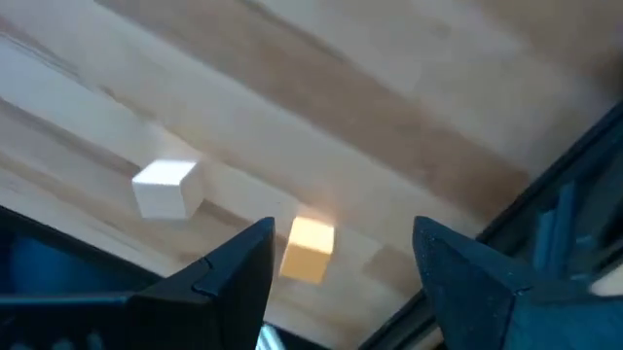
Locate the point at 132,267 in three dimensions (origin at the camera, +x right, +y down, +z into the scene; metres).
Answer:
(-0.155, 0.078, 0.263)

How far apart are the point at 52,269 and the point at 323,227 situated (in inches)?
9.61

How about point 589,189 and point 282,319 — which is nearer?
point 589,189

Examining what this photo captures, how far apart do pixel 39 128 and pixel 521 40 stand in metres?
0.301

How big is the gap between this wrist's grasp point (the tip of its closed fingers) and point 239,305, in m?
0.049

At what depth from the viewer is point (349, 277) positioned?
0.820 feet

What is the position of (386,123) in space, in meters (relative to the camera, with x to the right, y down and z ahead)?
(0.042, -0.031, 0.191)

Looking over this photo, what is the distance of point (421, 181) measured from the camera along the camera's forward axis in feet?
0.678

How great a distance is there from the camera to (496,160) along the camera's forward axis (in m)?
0.196

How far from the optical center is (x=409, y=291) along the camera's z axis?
251mm

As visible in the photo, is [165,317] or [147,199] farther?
[147,199]

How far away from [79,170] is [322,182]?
174 millimetres

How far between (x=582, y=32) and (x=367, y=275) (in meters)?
0.200

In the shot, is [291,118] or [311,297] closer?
[291,118]

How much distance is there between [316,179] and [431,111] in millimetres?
83

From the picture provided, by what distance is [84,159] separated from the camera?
21.9 centimetres

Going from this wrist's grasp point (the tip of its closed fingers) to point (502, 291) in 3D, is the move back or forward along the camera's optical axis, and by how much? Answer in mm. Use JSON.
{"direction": "back", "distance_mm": 47}

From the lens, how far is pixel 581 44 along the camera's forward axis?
0.163 meters

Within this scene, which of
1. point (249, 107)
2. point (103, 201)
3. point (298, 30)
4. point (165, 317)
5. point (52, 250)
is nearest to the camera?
point (165, 317)

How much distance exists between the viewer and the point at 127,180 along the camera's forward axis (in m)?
0.224

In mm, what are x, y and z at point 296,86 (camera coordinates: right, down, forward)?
(-12, -52, 184)

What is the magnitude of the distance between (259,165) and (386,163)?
83 mm

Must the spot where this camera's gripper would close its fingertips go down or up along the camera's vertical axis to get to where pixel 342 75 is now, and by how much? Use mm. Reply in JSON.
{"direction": "up", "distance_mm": 75}

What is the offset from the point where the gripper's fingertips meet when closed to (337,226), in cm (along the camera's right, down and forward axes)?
(0.4, 1.8, 11.9)

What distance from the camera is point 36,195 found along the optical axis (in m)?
0.237

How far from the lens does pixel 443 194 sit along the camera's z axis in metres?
0.210

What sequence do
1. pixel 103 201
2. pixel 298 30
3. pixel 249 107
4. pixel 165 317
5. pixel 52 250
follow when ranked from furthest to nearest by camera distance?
pixel 52 250
pixel 103 201
pixel 249 107
pixel 298 30
pixel 165 317
